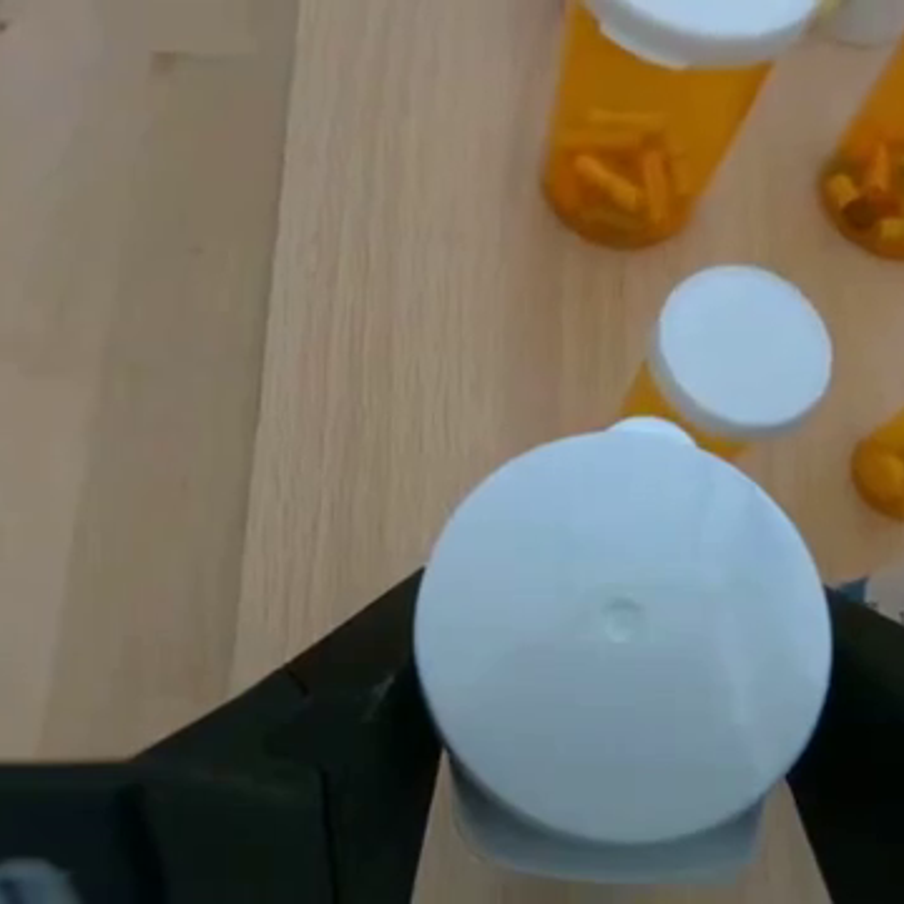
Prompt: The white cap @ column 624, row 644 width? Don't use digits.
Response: four centimetres

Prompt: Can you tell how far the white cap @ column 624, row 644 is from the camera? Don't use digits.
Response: eight centimetres

